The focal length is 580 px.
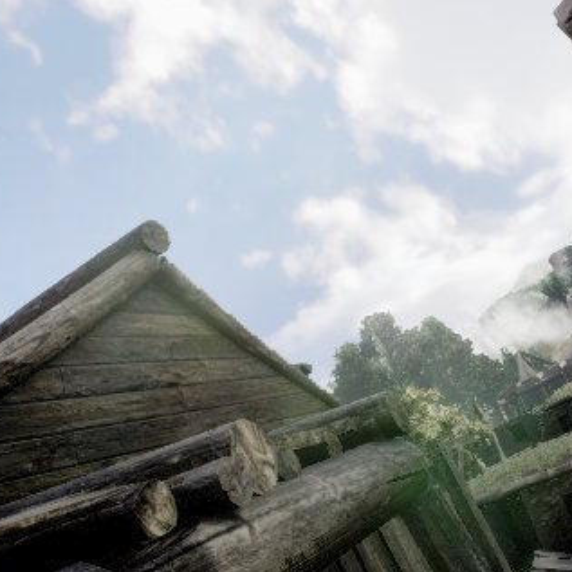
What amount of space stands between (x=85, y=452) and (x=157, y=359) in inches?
56.9

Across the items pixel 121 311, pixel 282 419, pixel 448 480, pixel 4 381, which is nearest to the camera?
pixel 4 381

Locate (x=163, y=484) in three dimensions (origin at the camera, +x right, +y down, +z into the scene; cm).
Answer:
(-58, 95, 302)

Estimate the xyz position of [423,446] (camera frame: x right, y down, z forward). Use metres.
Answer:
(7.22, 8.20, 30.32)

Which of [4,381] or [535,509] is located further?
[535,509]

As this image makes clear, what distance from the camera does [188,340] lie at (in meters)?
7.44

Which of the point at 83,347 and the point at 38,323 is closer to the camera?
the point at 38,323

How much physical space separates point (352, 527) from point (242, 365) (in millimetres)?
4374

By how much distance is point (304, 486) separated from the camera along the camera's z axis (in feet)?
12.5

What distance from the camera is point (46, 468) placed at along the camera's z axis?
526 centimetres

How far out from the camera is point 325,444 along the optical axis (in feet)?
15.1

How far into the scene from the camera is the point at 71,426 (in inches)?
221

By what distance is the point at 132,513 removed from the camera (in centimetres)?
283

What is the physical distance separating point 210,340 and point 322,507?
4.33m

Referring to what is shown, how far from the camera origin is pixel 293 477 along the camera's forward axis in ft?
12.9

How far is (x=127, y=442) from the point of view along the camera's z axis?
604 centimetres

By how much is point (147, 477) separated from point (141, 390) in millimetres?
2818

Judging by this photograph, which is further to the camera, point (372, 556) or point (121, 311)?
point (372, 556)

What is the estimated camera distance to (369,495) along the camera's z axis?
4180 millimetres

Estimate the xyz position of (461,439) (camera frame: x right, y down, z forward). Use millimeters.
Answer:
(3777, 3228, 12384)

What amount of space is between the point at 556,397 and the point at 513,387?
20.7 meters

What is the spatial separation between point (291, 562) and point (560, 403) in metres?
33.8

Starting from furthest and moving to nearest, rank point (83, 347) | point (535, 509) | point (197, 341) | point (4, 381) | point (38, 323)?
point (535, 509)
point (197, 341)
point (83, 347)
point (38, 323)
point (4, 381)
